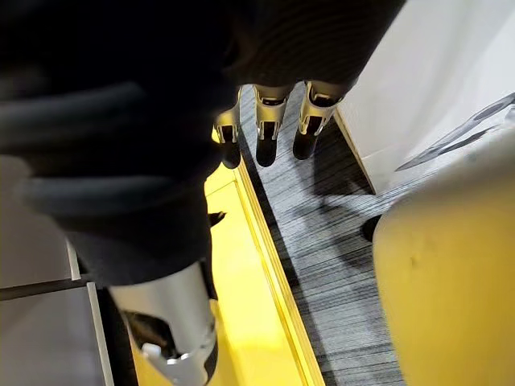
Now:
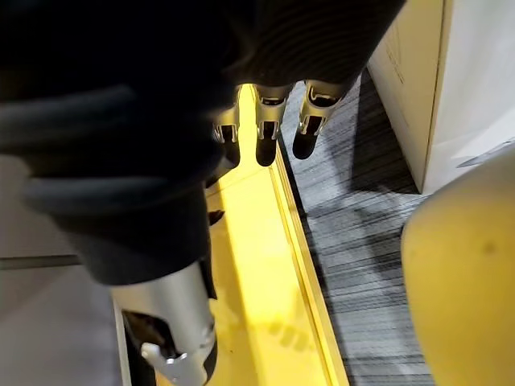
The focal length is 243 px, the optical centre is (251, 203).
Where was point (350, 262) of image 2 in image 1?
[320, 262]
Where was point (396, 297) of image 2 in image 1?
[363, 291]
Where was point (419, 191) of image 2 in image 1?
[373, 192]
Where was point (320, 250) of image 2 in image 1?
[293, 254]
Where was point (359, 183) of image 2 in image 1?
[321, 188]
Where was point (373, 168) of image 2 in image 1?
[332, 173]
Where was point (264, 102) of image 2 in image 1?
on the gripper
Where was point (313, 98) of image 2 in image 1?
on the gripper
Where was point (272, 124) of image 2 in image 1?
on the gripper
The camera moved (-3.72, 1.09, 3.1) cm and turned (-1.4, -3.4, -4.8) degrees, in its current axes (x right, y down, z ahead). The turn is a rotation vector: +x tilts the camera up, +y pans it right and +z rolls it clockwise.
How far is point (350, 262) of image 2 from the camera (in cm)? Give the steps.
In image 1: (320, 262)
Lens distortion: small
Corrected for the turn = (320, 262) rotated by (1.4, 3.4, 4.8) degrees = (330, 263)
Parallax in x = 330 - 350 = -20 px
Pixels from centre = 330 - 251 = 79 px
Depth = (focal length * move right - pixels from centre * move ahead) / parallax = (243 * (-3.72) - 79 * 3.1) / (-20) = (-903.96 - 244.9) / (-20) = -1148.86 / (-20) = 57.4 cm
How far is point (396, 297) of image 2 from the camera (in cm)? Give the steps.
In image 1: (363, 291)
Lens distortion: small
Corrected for the turn = (363, 291) rotated by (1.4, 3.4, 4.8) degrees = (372, 297)
Parallax in x = 372 - 396 = -24 px
Pixels from centre = 372 - 251 = 121 px
Depth = (focal length * move right - pixels from centre * move ahead) / parallax = (243 * (-3.72) - 121 * 3.1) / (-24) = (-903.96 - 375.1) / (-24) = -1279.06 / (-24) = 53.3 cm
